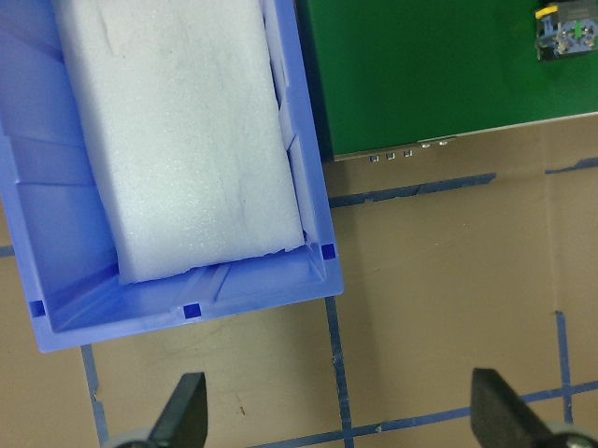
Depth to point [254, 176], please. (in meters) Its depth is about 0.392 m.
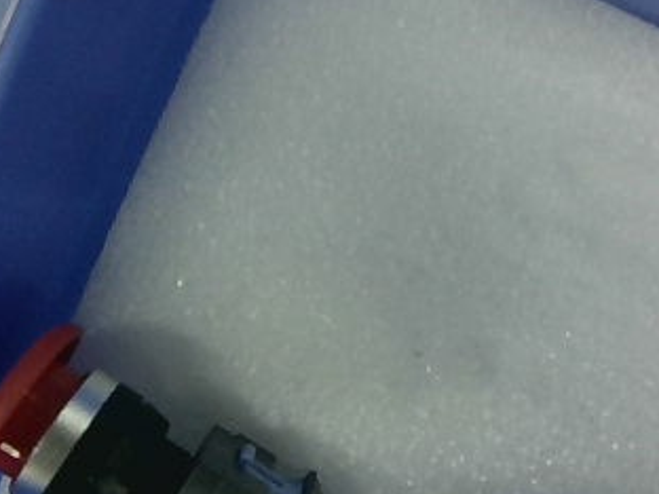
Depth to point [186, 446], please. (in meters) Its depth is about 0.216 m.
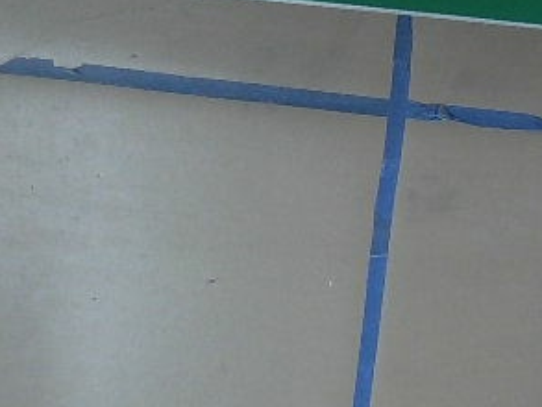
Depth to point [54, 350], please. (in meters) Its depth is about 0.521 m.
